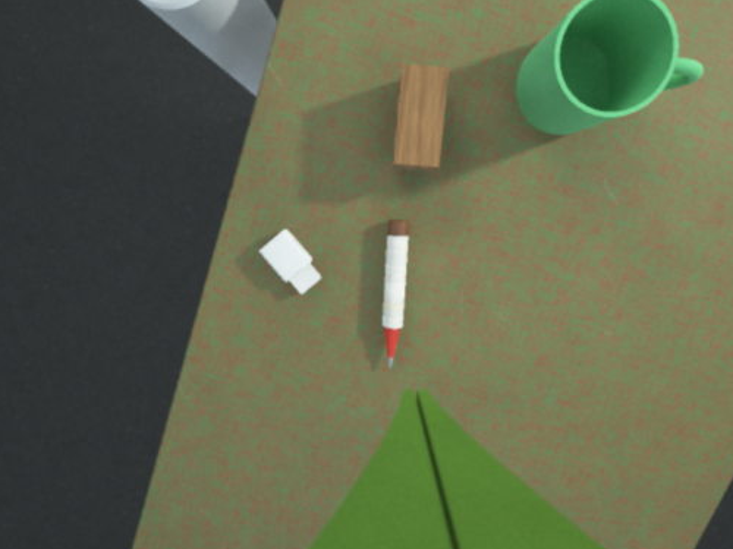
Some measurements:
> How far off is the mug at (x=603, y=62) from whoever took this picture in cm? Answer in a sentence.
It's about 39.4 cm away.
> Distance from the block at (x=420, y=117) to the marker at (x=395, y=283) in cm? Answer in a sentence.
I'd say 13.8 cm.
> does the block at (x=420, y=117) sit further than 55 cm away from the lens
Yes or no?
No.
